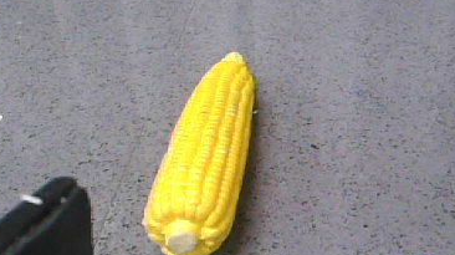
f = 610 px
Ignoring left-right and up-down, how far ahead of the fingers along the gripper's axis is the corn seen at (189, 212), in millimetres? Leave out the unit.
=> 166
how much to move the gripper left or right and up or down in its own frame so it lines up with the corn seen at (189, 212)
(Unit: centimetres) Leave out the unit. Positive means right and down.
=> [-4.8, 11.7]
